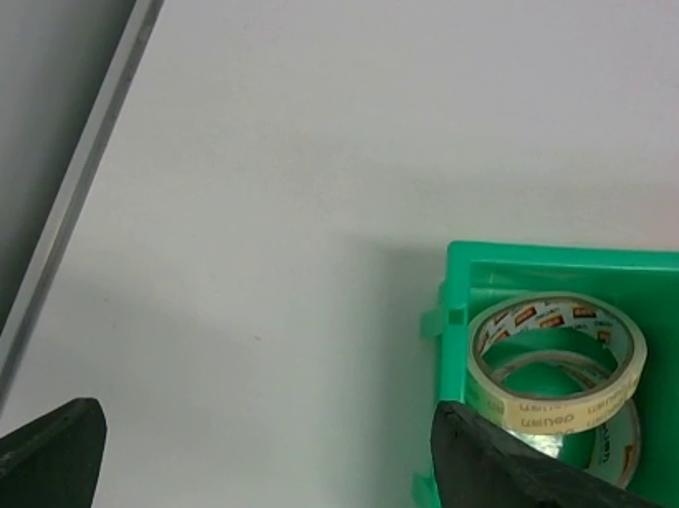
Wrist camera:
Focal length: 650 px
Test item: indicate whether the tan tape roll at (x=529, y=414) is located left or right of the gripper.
right
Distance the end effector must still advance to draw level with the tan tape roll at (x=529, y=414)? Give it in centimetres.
7.4 centimeters
